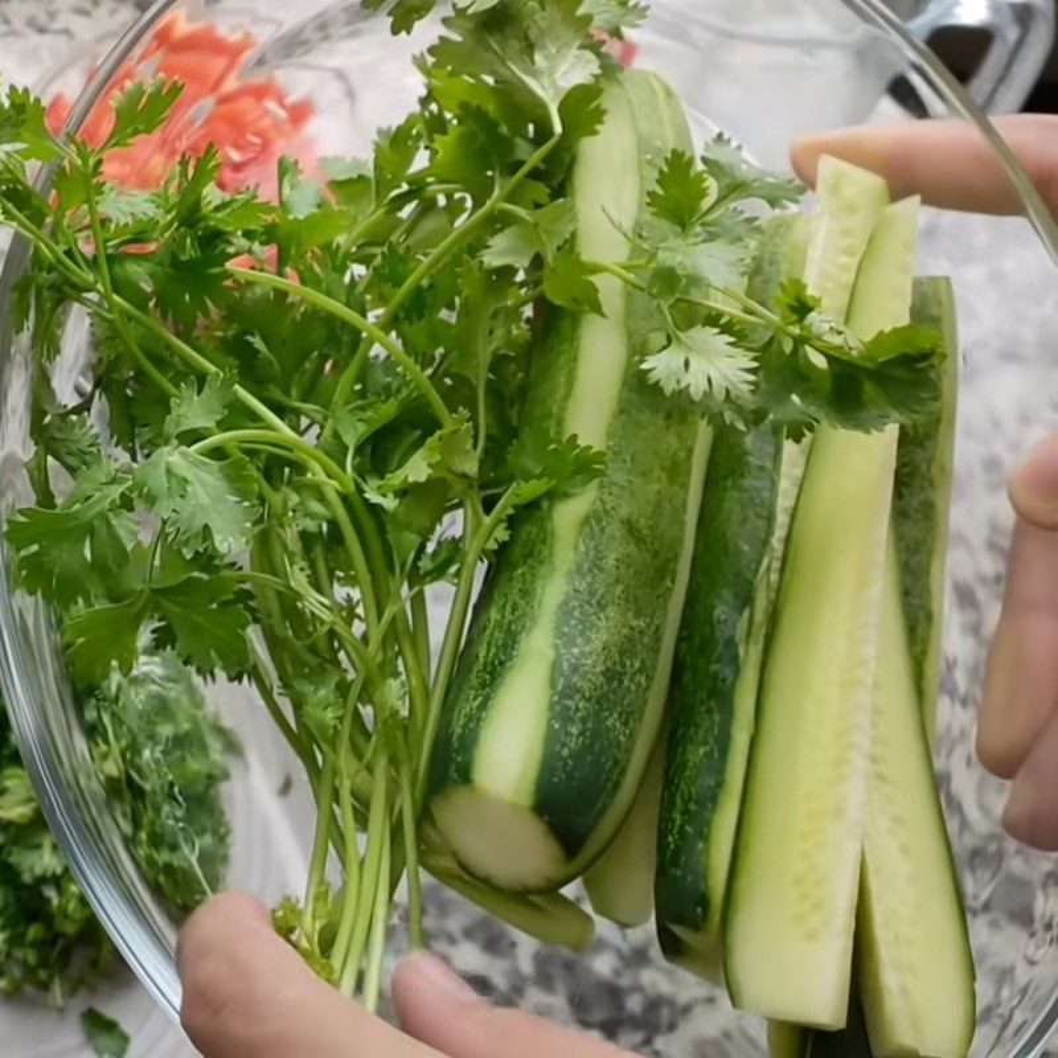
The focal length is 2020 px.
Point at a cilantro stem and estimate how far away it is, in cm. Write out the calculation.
Position in the image: (455, 636)
Edge pixels: (415, 808), (508, 488)
Apparent span = √((508 - 415)² + (808 - 488)²) = 333 px
Physical span ≈ 5.8 cm
Distance from the camera = focal length · physical span / apparent span = 2020 · 5.8 / 333 = 35.2 cm
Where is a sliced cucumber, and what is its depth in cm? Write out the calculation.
Position in the image: (817, 698)
Edge pixels: (778, 1016), (890, 209)
Apparent span = √((890 - 778)² + (1016 - 209)²) = 815 px
Physical span ≈ 14.1 cm
Distance from the camera = focal length · physical span / apparent span = 2020 · 14.1 / 815 = 34.9 cm
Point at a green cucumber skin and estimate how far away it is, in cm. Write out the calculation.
Position in the image: (595, 577)
Edge pixels: (556, 881), (668, 94)
Apparent span = √((668 - 556)² + (881 - 94)²) = 795 px
Physical span ≈ 13.9 cm
Distance from the camera = focal length · physical span / apparent span = 2020 · 13.9 / 795 = 35.3 cm
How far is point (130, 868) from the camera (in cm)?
38.4
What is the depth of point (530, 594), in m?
0.351
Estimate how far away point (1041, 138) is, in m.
0.439
